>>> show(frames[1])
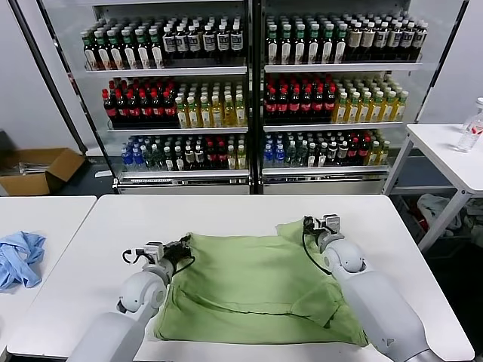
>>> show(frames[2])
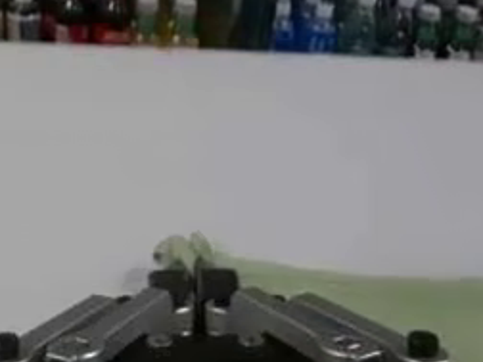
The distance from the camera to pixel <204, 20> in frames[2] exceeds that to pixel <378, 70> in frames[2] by 76.2 centimeters.
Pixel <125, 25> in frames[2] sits 111.5 centimeters from the camera.
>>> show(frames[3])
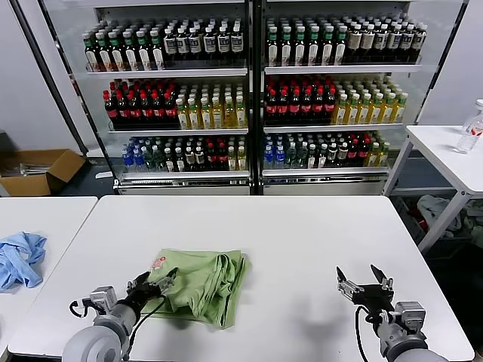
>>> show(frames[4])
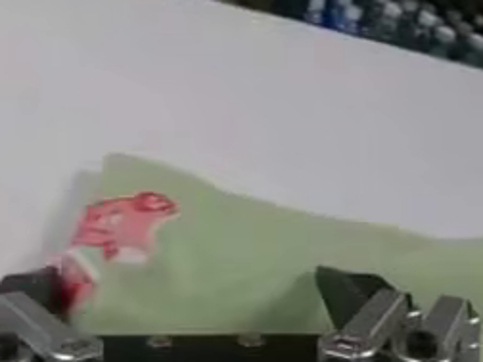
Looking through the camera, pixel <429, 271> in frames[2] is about 27.4 centimeters away.
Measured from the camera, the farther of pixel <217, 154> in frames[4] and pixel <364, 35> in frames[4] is pixel <364, 35> in frames[4].
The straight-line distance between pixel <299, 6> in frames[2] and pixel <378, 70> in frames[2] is 85.9 centimeters.
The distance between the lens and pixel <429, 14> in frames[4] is 136.5 centimeters.
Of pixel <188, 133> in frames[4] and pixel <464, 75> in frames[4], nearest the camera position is pixel <188, 133> in frames[4].
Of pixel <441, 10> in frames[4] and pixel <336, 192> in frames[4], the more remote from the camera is pixel <441, 10> in frames[4].
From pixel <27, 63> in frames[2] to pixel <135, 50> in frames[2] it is 6.9 centimeters.
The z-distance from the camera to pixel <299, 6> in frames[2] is 123.6 centimeters.
